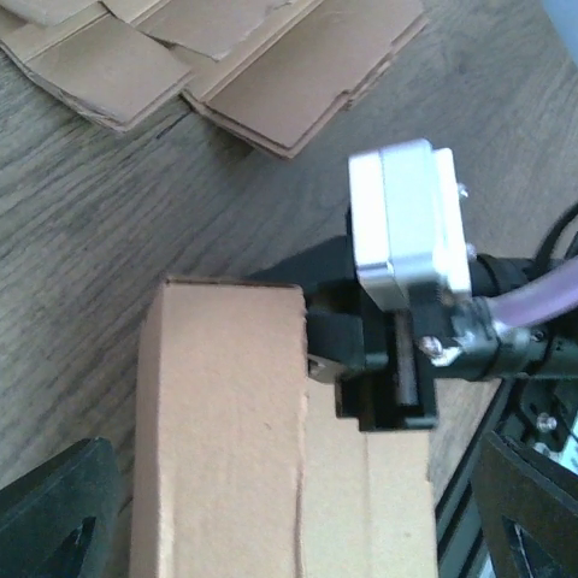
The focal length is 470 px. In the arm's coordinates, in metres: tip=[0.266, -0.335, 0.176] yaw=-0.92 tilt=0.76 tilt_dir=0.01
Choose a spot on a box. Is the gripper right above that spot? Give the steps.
Box: pixel (258, 484)
Where the gripper would land: (193, 429)
Offset right in the picture ≈ 0.020 m
Offset up in the picture ≈ -0.019 m
Picture right, in the arm's axes = (cos(yaw), sin(yaw)) = (cos(-0.92), sin(-0.92)) = (0.606, -0.796)
Picture up, in the arm's axes = (-sin(yaw), cos(yaw)) = (0.796, 0.606)
Move = offset right × picture right + offset up × picture up = 0.020 × (0.606, -0.796) + (-0.019) × (0.796, 0.606) = (-0.003, -0.027) m
Target = tip + move = (0.266, -0.335) + (-0.003, -0.027) = (0.263, -0.362) m
Length of the move = √((-0.003)² + (-0.027)²) = 0.027 m
Lined up (within 0.02 m)? 0.027 ≥ 0.02, so no
